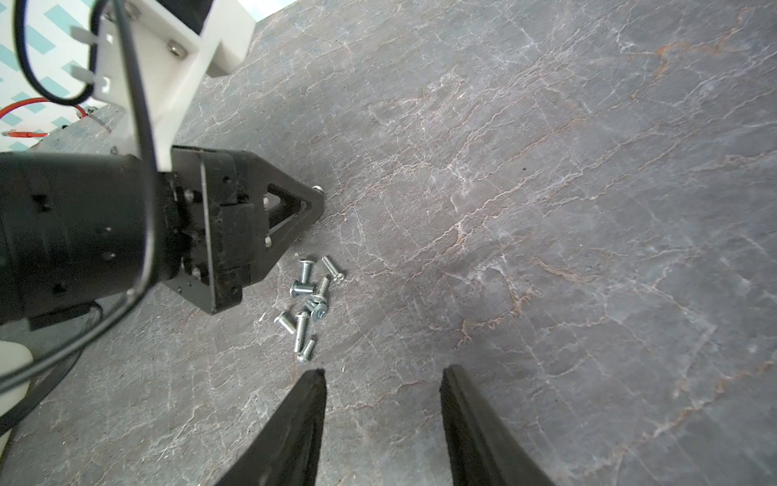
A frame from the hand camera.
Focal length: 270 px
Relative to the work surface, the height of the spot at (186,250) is 7.5 cm.
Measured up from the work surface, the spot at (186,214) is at 8.5 cm.
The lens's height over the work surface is 16.5 cm.
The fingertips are 6.2 cm off the work surface.
